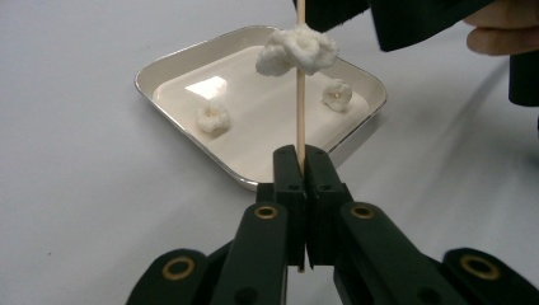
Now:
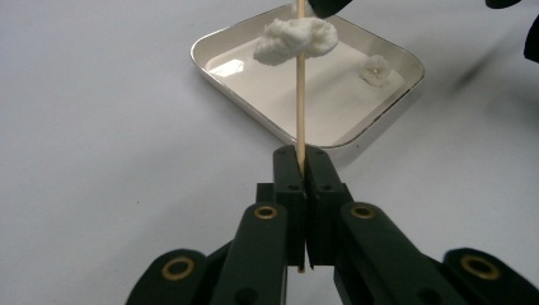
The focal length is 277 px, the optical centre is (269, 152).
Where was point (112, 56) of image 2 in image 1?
[51, 83]
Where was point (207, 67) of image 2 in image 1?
[157, 94]
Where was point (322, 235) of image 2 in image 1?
on the gripper
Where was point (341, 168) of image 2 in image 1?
hidden
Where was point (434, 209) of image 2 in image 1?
hidden
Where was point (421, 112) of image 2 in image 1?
[385, 138]
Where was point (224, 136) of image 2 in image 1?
[166, 172]
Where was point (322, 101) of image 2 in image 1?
[279, 128]
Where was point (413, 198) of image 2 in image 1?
hidden
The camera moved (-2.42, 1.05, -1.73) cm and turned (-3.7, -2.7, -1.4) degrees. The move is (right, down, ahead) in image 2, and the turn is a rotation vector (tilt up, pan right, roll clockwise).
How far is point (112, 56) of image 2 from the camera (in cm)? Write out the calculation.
In image 1: (51, 83)
Lens distortion: small
Corrected for the turn = (51, 83) rotated by (3.7, 2.7, 1.4) degrees = (70, 61)
Parallax in x = 70 − 112 = -42 px
Pixels from centre = 70 − 269 = -199 px
Depth = (focal length × move right − pixels from centre × move ahead) / parallax = (277 × (-2.42) − (-199) × (-1.73)) / (-42) = (-670.34 − 344.27) / (-42) = -1014.61 / (-42) = 24.2 cm
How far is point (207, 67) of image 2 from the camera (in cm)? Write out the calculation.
In image 1: (157, 94)
Lens distortion: small
Corrected for the turn = (157, 94) rotated by (3.7, 2.7, 1.4) degrees = (172, 74)
Parallax in x = 172 − 207 = -35 px
Pixels from centre = 172 − 269 = -97 px
Depth = (focal length × move right − pixels from centre × move ahead) / parallax = (277 × (-2.42) − (-97) × (-1.73)) / (-35) = (-670.34 − 167.81) / (-35) = -838.15 / (-35) = 23.9 cm
